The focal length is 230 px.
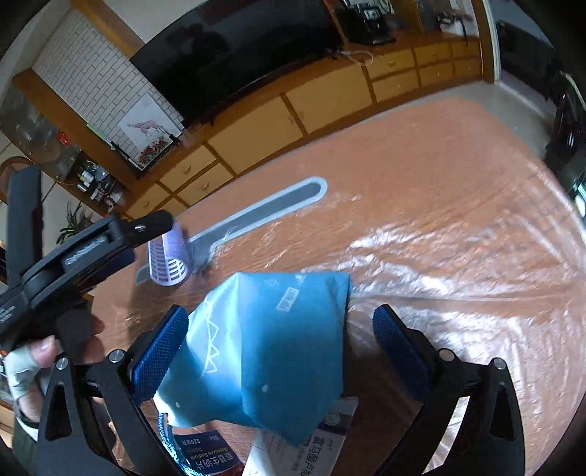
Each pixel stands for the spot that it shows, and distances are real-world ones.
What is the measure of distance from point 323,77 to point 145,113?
4.696 feet

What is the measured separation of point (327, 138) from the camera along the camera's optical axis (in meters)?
0.214

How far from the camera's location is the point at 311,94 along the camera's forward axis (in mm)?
1192

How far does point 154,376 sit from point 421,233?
16.7 centimetres

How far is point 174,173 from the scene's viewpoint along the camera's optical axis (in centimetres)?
141.3

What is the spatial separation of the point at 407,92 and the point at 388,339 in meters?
1.894

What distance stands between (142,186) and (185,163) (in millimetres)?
472

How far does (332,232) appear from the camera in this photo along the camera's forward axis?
0.529ft

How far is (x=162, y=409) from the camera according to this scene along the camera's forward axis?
0.086 m

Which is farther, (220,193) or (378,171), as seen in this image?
(220,193)

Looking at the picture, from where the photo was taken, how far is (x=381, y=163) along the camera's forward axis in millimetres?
168

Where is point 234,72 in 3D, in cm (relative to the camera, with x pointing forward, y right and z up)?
(111.1, -31.0, 113.1)

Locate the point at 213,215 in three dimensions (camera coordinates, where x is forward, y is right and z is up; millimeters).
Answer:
(240, -76, 35)

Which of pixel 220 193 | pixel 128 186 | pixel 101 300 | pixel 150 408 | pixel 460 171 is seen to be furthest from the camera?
pixel 128 186

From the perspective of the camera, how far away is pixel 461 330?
0.297ft

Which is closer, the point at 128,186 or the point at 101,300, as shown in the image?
the point at 101,300

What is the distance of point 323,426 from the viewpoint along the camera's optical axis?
8.8 cm
